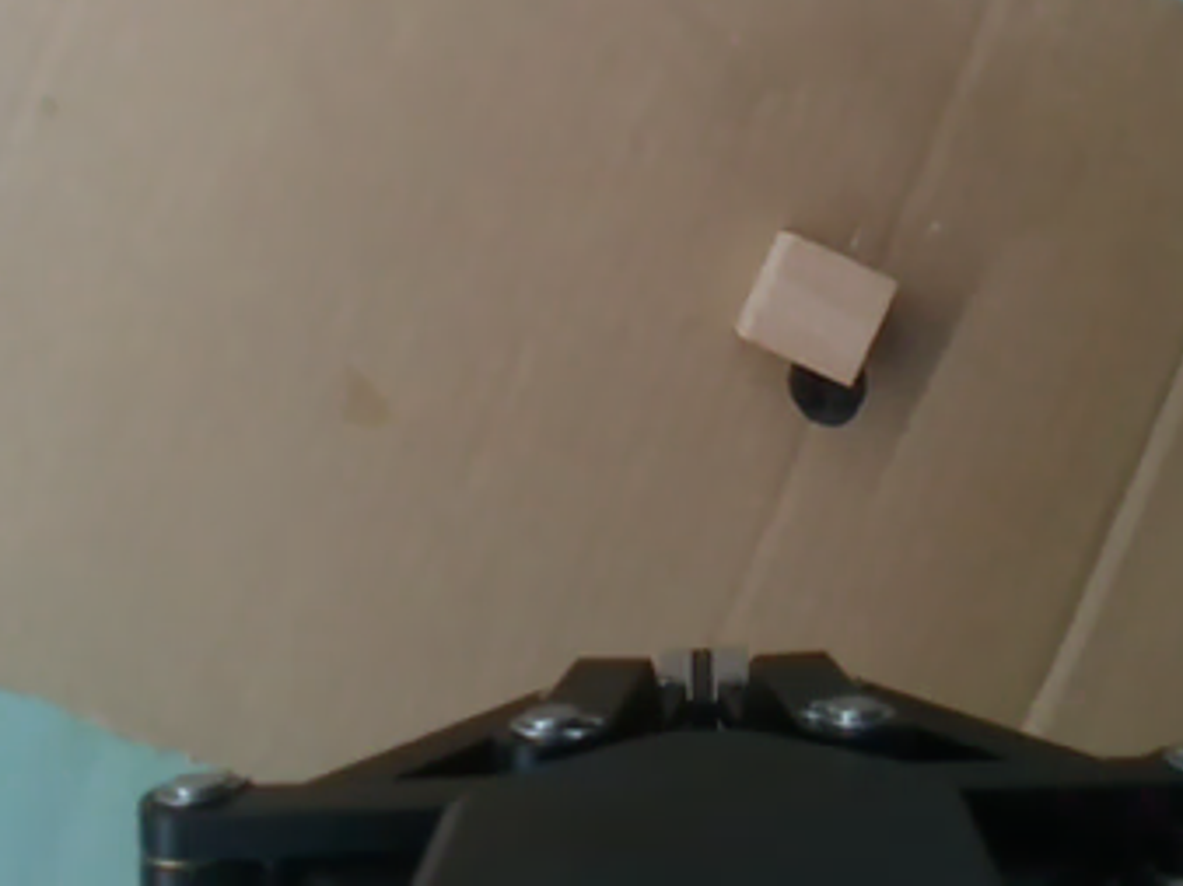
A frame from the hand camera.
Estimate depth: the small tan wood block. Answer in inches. 15.4
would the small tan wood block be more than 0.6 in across yes
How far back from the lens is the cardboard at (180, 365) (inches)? 16.1
